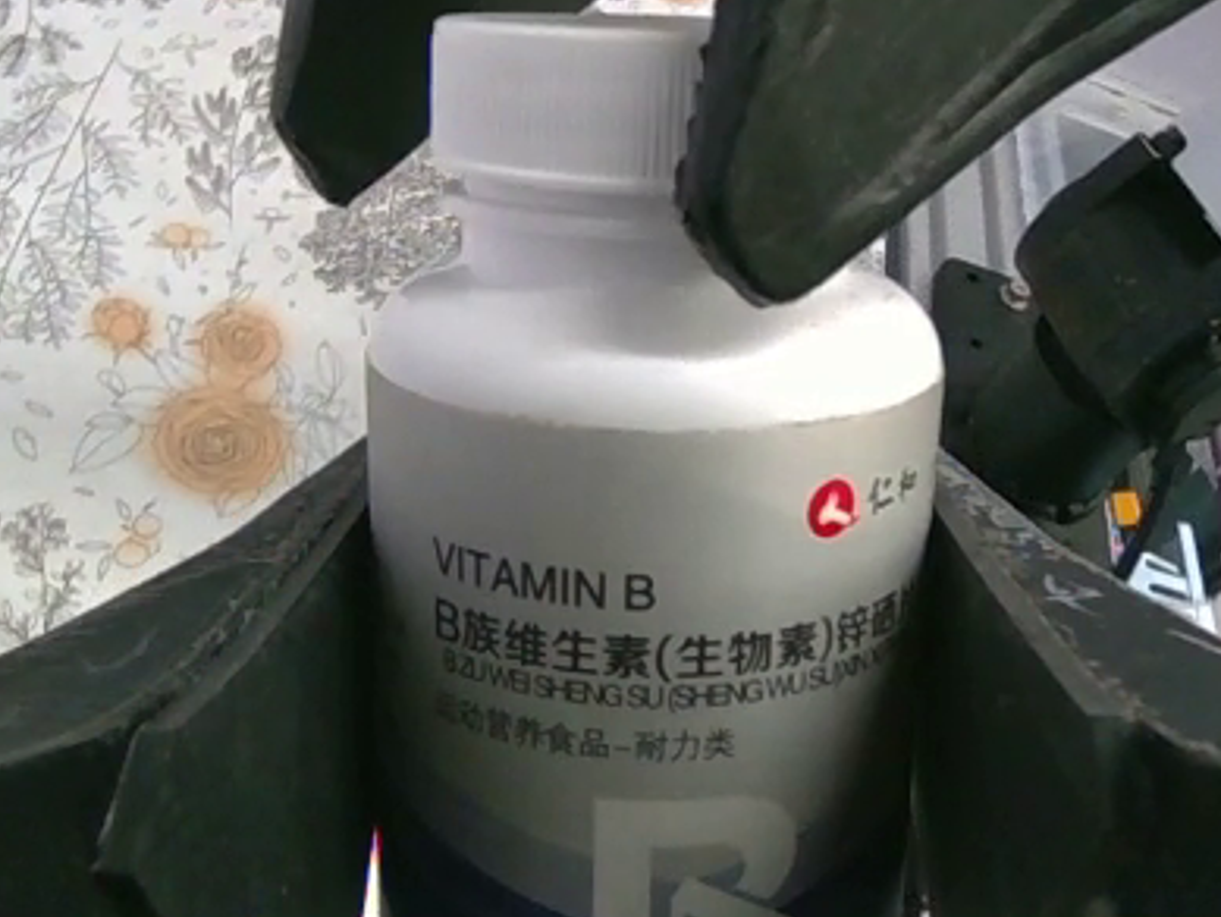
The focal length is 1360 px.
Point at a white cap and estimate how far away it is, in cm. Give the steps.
Pixel: (563, 89)
Edges: (567, 189), (570, 17)
Apparent size = √((570 - 567)² + (189 - 17)²) = 172 px
Physical size ≈ 1.2 cm
Distance = focal length · physical size / apparent size = 1360 · 1.2 / 172 = 9.5 cm
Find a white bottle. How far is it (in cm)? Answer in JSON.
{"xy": [645, 441], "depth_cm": 9.7}
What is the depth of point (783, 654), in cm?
10.3
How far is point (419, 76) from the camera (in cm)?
14.7
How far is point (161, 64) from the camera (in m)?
0.537
